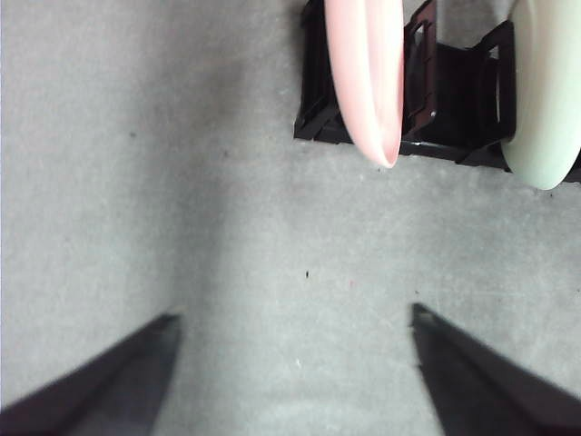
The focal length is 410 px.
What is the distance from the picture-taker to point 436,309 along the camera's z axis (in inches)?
15.42

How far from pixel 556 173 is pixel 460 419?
277mm

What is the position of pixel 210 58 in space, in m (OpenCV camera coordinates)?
(-0.074, -0.136, 0.352)

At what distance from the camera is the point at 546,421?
2.65 inches

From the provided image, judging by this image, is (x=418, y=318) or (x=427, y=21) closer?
(x=418, y=318)

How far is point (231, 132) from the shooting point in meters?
0.350

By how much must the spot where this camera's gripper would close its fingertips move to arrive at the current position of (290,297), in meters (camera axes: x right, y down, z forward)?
(-0.007, 0.037, 0.226)

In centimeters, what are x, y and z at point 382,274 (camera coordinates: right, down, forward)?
(7.8, 5.2, 37.9)

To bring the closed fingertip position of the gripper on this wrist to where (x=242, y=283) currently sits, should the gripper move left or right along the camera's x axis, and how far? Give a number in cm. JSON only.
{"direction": "left", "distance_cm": 4.6}

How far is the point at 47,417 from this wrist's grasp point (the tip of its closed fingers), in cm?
6.8

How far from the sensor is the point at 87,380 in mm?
83

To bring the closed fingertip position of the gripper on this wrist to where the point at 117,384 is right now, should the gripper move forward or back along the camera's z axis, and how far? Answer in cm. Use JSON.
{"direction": "back", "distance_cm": 3.7}

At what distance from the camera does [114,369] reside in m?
0.087

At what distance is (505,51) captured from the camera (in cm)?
36.7

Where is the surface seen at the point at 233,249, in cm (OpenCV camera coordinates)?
(-5.2, 2.5, 33.9)

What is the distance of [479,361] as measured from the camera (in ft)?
0.284

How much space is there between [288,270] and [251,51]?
0.195 m

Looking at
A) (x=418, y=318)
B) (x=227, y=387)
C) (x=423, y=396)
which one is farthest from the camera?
(x=423, y=396)

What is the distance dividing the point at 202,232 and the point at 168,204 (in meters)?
0.035

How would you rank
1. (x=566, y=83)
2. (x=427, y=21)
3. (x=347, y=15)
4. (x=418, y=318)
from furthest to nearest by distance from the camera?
(x=427, y=21)
(x=566, y=83)
(x=347, y=15)
(x=418, y=318)

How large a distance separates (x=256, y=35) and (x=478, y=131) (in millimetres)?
226

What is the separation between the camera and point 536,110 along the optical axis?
0.976 ft

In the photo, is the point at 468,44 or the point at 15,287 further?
the point at 468,44

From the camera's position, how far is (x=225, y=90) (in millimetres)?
353

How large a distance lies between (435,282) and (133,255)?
0.887 ft

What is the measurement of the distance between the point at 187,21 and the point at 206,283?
22.1cm

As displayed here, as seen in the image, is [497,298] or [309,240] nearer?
[309,240]
